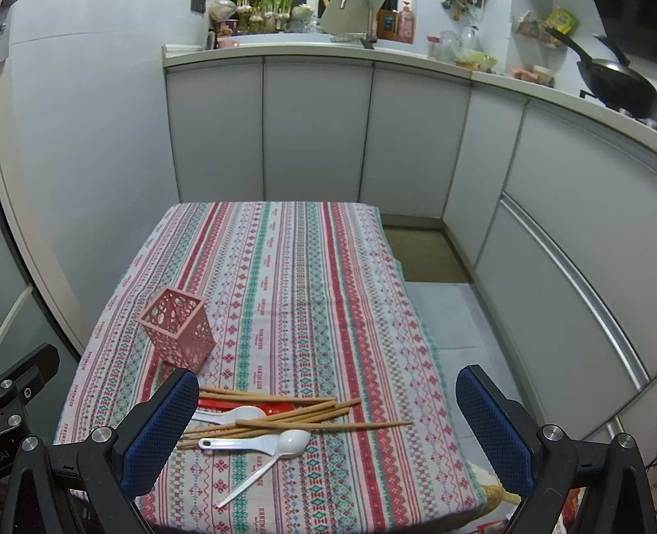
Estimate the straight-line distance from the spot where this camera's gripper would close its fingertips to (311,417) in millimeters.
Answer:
239

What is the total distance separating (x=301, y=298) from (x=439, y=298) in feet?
2.217

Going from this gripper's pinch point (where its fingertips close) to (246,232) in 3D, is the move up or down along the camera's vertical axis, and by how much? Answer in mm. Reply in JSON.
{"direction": "up", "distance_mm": 130}

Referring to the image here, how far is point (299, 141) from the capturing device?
3.310 feet

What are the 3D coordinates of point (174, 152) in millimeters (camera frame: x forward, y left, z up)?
(952, 653, 505)

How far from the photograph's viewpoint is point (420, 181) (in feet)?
3.753

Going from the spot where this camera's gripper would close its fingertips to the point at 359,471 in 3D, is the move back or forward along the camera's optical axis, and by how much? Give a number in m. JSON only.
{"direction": "forward", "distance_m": 0.131}

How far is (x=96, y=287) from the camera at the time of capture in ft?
1.556

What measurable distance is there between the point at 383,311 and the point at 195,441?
36.8 cm

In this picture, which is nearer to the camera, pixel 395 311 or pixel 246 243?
pixel 395 311

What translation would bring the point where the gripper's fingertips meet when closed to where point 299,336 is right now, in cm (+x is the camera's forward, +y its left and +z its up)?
(29.0, 4.7, -6.7)

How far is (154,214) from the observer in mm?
748

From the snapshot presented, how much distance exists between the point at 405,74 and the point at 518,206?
663 mm

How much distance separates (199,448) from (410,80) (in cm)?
124.5

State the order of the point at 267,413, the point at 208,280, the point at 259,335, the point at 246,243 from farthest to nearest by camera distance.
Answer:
the point at 246,243, the point at 208,280, the point at 259,335, the point at 267,413

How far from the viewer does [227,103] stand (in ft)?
2.849

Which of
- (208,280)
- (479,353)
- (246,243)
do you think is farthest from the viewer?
(479,353)

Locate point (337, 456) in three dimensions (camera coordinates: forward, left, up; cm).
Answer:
(27.6, -1.2, -22.5)

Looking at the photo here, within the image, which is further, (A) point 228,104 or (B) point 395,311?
(A) point 228,104

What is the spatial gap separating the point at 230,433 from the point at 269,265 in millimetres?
344

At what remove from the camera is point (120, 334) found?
1.206ft

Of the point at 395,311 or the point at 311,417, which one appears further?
the point at 395,311

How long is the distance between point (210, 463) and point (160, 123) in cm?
95.5

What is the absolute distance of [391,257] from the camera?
0.608m

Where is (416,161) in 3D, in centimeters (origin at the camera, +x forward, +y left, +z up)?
(108.6, -38.6, 47.8)

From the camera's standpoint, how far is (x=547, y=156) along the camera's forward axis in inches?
20.24

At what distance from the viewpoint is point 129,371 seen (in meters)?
0.318
